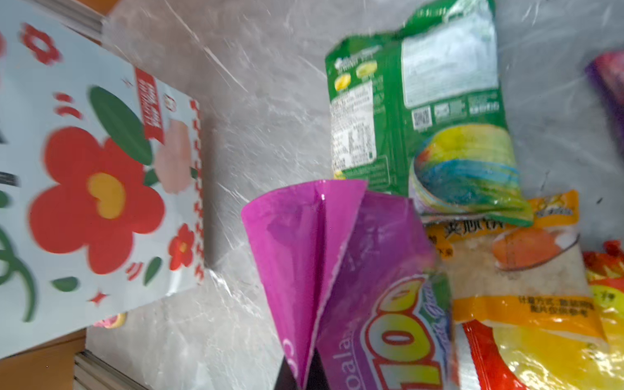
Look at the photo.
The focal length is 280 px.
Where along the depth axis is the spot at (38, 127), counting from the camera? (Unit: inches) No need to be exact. Around 7 in.
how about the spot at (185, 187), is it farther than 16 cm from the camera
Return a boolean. True
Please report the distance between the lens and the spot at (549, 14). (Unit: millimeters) Somewhere near 188 mm.
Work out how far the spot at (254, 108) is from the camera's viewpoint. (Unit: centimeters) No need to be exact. It's roughly 33 cm from the lens.
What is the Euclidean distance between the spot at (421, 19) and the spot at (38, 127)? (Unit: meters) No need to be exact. About 0.28 m.
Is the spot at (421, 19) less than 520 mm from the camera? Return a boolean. True
